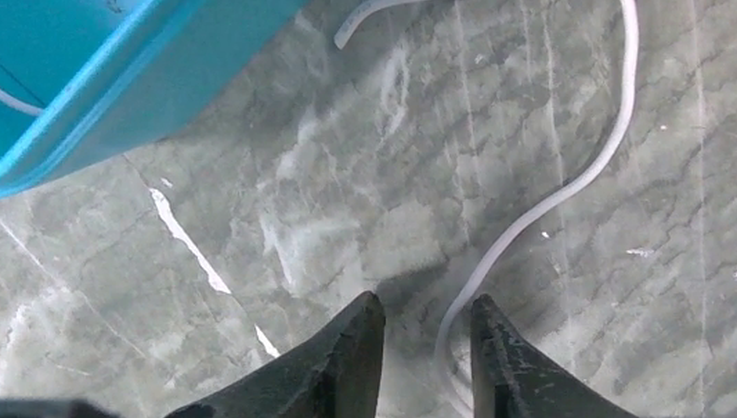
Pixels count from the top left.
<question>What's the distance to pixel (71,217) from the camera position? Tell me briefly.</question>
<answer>Somewhere near 6.1 inches.</answer>
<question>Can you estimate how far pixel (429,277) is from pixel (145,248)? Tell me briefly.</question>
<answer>It comes to 2.8 inches.</answer>
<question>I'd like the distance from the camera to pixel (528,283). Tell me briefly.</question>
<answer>Close to 5.8 inches.</answer>
